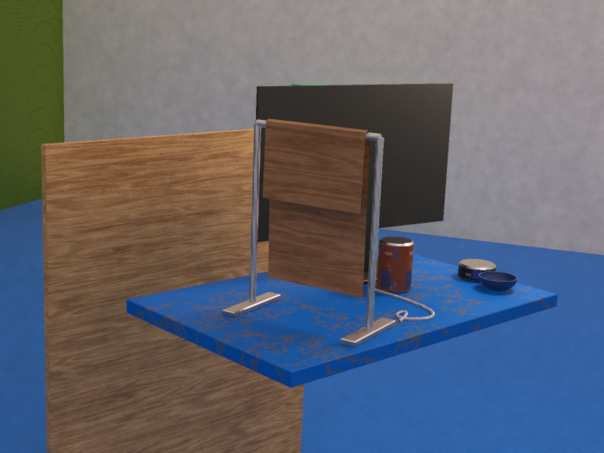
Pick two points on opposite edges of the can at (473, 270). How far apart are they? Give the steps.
True size ≈ 8.2 cm
Edges: (458, 270), (495, 270)
Apparent size = 495 − 458 = 37 px
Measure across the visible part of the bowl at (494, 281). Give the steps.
True size ≈ 7.7 cm
Edges: (480, 281), (516, 281)
Apparent size = 516 − 480 = 36 px
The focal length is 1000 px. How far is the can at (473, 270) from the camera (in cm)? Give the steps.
Distance from the camera = focal length × true size ÷ apparent size = 1000 × 8.2 ÷ 37 = 221.6 cm
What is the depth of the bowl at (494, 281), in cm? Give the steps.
Distance from the camera = focal length × true size ÷ apparent size = 1000 × 7.7 ÷ 36 = 213.9 cm
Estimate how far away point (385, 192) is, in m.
2.272
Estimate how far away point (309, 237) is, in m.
1.909
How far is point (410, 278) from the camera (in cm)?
213.9
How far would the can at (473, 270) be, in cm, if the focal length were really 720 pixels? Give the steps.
Distance from the camera = focal length × true size ÷ apparent size = 720 × 8.2 ÷ 37 = 159.6 cm
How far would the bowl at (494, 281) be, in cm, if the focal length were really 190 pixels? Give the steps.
Distance from the camera = focal length × true size ÷ apparent size = 190 × 7.7 ÷ 36 = 40.6 cm
